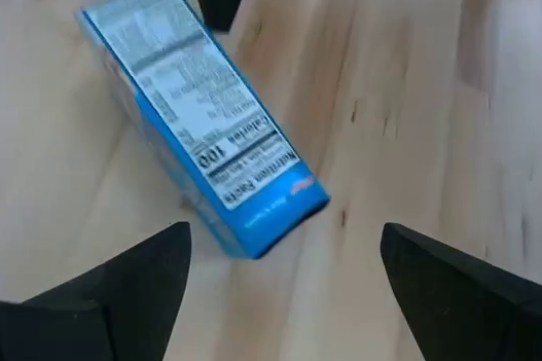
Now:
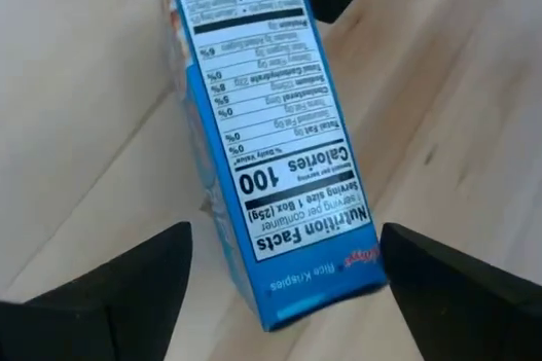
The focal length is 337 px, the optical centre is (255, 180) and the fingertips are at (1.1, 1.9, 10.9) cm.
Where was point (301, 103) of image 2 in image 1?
[223, 96]
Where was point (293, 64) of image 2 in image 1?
[209, 71]
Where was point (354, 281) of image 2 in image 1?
[304, 205]
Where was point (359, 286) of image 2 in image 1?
[309, 207]
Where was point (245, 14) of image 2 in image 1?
[164, 49]
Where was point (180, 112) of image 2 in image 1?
[140, 138]
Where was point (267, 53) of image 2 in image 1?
[188, 70]
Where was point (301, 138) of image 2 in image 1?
[231, 119]
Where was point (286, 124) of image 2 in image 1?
[217, 113]
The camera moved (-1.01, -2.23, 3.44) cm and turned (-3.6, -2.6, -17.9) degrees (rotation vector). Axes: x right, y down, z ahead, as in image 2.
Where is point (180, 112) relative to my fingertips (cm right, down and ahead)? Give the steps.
In image 1: (140, 138)
Lens distortion: small
Without the rotation = (140, 138) rotated by (3.6, 2.6, 17.9) degrees = (177, 86)
Disparity in y = 86 − 112 = -26 px
Pixels from centre = 86 − 180 = -94 px
Depth = (focal length × move down − pixels from centre × move ahead) ÷ disparity = (337 × (-2.23) − (-94) × 3.44) ÷ (-26) = (-751.51 − (-323.36)) ÷ (-26) = -428.15 ÷ (-26) = 16.5 cm
Right of the camera = (x − centre x) × depth ÷ focal length = (180 − 255) × 16.5 ÷ 337 = -3.7 cm
Down from the camera = (y − centre y) × depth ÷ focal length = (112 − 180) × 16.5 ÷ 337 = -3.3 cm
From the fingertips = (right, down, depth) − fingertips = (-3.7, -3.3, 16.5) − (1.1, 1.9, 10.9) = (-4.8, -5.2, 5.6) cm
Between the fingers? no
